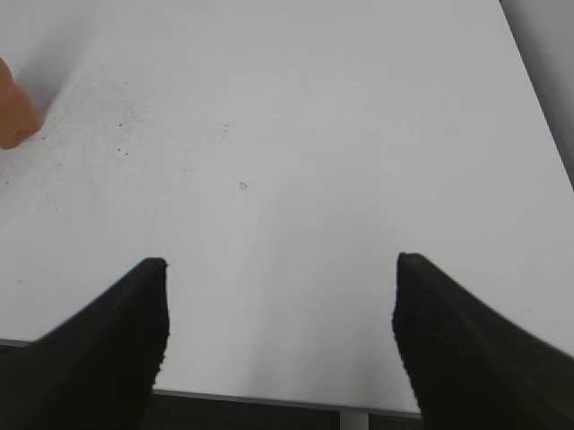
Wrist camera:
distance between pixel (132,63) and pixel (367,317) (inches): 15.3
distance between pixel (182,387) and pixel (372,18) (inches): 19.6
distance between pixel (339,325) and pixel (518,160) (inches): 10.1
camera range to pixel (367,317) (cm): 34.1
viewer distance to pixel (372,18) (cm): 58.5
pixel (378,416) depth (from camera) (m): 0.314
